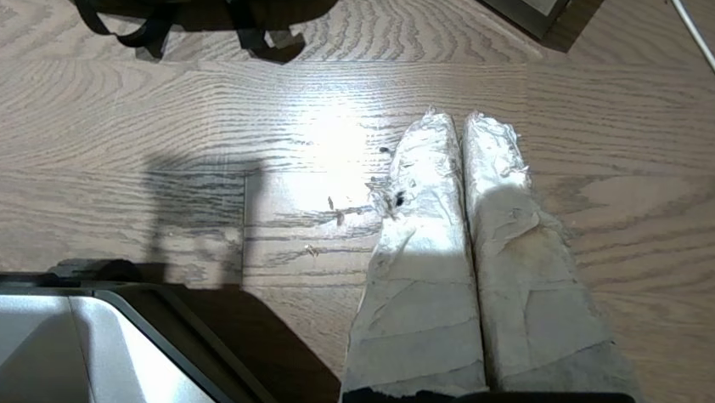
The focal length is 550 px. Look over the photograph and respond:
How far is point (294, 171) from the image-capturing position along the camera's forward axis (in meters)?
0.643

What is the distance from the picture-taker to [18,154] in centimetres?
67.9

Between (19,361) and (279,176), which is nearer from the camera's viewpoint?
(19,361)

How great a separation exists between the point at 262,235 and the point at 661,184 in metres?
0.462

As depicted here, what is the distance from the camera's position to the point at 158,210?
658 mm

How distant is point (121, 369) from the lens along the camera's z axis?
0.421m

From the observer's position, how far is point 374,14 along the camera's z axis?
643mm

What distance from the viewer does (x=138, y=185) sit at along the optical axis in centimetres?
66.2

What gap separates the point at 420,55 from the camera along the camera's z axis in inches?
24.97

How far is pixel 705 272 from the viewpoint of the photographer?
588mm

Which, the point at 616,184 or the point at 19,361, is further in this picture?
the point at 616,184

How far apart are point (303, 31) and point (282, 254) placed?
0.863ft

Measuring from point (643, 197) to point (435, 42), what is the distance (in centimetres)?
30.0

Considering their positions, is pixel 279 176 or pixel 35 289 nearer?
pixel 35 289

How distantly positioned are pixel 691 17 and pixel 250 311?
62.0 cm

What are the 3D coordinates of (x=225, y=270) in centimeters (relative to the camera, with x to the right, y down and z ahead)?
(-14.9, 7.8, 64.7)

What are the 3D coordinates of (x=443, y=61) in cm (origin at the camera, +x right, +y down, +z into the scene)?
(10.2, -16.4, 63.1)

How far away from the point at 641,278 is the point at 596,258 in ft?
0.182

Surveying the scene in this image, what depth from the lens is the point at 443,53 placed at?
63.2 centimetres

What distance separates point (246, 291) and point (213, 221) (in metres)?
0.089

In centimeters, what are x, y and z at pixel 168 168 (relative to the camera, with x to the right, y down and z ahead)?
(-21.8, -3.9, 65.9)
